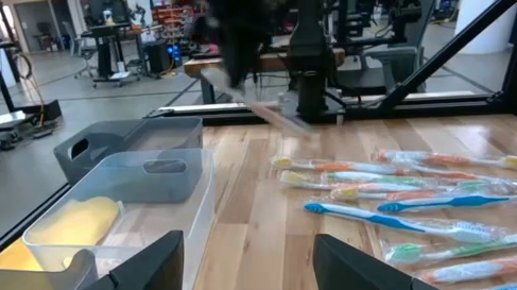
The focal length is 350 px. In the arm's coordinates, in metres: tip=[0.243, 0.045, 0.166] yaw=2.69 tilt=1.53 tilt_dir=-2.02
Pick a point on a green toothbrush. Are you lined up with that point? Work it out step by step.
Green toothbrush: at (407, 254)
Going straight down, the gripper lands: below the picture
Error right in the picture ≈ 0.150 m
Error up in the picture ≈ 0.181 m
Picture right, in the arm's axes = (cos(yaw), sin(yaw)) = (cos(2.69), sin(2.69)) = (-0.900, 0.436)
Picture up, in the arm's axes = (-sin(yaw), cos(yaw)) = (-0.436, -0.900)
Move = error right × picture right + error up × picture up = 0.150 × (-0.900, 0.436) + 0.181 × (-0.436, -0.900) = (-0.214, -0.097) m
Goal = tip + move = (0.243, 0.045) + (-0.214, -0.097) = (0.029, -0.052) m
Distance to move = √((-0.214)² + (-0.097)²) = 0.235 m
Lined up (within 0.02 m)? 0.235 ≥ 0.02, so no
